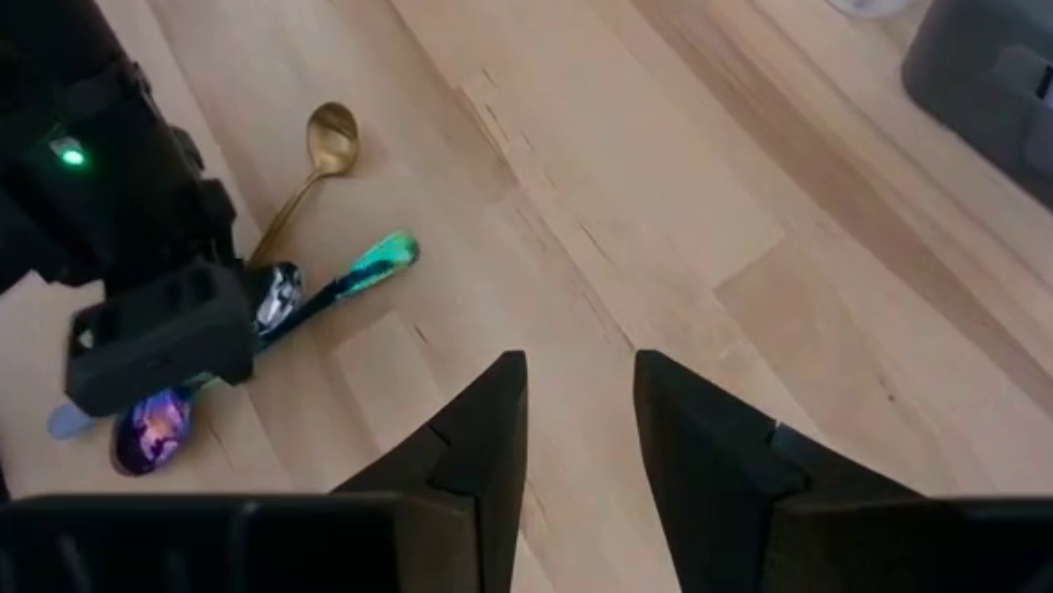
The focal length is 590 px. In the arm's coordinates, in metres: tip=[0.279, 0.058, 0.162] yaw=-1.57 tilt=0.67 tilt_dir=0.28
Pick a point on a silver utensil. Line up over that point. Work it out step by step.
Silver utensil: at (275, 297)
Spot straight below the gripper: (635, 412)
Gap right in the picture ≈ -0.184 m
Gap up in the picture ≈ 0.059 m
Picture right, in the arm's axes = (cos(yaw), sin(yaw)) = (cos(-1.57), sin(-1.57)) = (0.001, -1.000)
Picture up, in the arm's axes = (-sin(yaw), cos(yaw)) = (1.000, 0.001)
Move = gap right * picture right + gap up * picture up = -0.184 * (0.001, -1.000) + 0.059 * (1.000, 0.001) = (0.059, 0.184) m
New position = tip + move = (0.279, 0.058) + (0.059, 0.184) = (0.338, 0.242) m
Length of the move = sqrt(0.059^2 + 0.184^2) = 0.193 m
Lined up to begin with (within 0.02 m)? 0.193 >= 0.02, so no
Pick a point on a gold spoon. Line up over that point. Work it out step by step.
Gold spoon: at (315, 156)
Spot straight below the gripper: (635, 412)
Gap right in the picture ≈ -0.174 m
Gap up in the picture ≈ 0.142 m
Picture right, in the arm's axes = (cos(yaw), sin(yaw)) = (cos(-1.57), sin(-1.57)) = (0.001, -1.000)
Picture up, in the arm's axes = (-sin(yaw), cos(yaw)) = (1.000, 0.001)
Move = gap right * picture right + gap up * picture up = -0.174 * (0.001, -1.000) + 0.142 * (1.000, 0.001) = (0.142, 0.174) m
New position = tip + move = (0.279, 0.058) + (0.142, 0.174) = (0.421, 0.232) m
Length of the move = sqrt(0.142^2 + 0.174^2) = 0.225 m
Lined up to begin with (within 0.02 m)? 0.225 >= 0.02, so no
